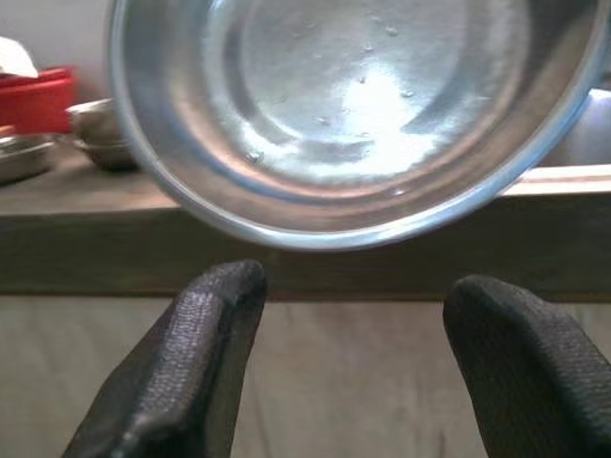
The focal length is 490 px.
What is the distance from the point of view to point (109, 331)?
0.503 m

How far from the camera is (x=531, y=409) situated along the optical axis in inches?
2.66

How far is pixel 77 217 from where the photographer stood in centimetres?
43.4

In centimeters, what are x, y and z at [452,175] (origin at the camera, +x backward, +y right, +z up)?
(-16.5, 5.0, 1.8)

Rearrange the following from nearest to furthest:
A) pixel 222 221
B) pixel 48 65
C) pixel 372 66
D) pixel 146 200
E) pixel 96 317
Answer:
pixel 222 221
pixel 372 66
pixel 146 200
pixel 96 317
pixel 48 65

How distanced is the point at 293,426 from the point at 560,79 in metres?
0.440

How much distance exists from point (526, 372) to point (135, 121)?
0.155 meters

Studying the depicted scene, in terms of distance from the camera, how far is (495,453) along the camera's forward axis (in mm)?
78

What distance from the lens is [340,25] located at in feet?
0.650

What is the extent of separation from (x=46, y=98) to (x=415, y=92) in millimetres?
821

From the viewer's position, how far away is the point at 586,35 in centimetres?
14.3

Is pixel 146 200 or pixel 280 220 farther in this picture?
pixel 146 200

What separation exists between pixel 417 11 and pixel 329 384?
14.10 inches

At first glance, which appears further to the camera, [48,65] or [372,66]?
[48,65]

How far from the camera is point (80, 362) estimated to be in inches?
21.79

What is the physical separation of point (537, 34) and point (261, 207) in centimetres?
11.3

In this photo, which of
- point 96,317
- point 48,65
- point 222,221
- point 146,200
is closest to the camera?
point 222,221

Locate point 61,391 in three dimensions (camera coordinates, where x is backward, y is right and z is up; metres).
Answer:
(-0.592, -0.292, -0.195)

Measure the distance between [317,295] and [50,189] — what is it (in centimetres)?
32.2

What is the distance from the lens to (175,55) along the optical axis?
19.8 cm

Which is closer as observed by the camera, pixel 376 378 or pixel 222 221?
pixel 222 221

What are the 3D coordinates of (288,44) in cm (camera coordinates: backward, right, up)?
(-20.3, -0.7, 7.7)

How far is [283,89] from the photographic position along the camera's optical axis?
203 millimetres
